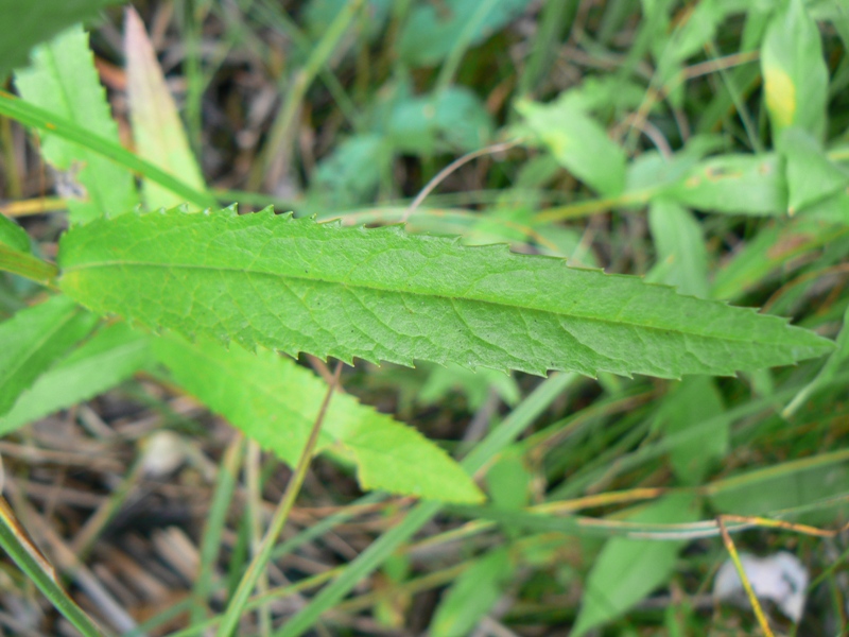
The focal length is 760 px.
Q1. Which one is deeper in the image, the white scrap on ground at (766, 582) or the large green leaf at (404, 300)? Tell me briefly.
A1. Looks like the white scrap on ground.

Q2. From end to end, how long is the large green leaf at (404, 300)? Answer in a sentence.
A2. It's about 87 millimeters long.

